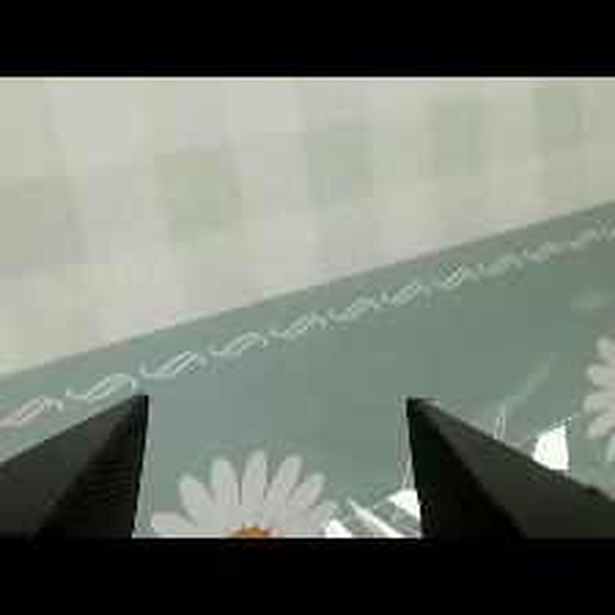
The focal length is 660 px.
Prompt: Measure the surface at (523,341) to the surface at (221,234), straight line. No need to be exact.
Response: About 21 centimeters.

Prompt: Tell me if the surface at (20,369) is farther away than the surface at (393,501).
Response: No.

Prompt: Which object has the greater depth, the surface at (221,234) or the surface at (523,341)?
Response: The surface at (523,341).

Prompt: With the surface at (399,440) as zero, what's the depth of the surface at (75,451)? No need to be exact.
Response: About -29 centimeters.

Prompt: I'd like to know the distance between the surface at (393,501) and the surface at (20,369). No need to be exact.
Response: About 22 centimeters.

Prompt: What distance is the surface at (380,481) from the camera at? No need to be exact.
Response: About 38 centimeters.

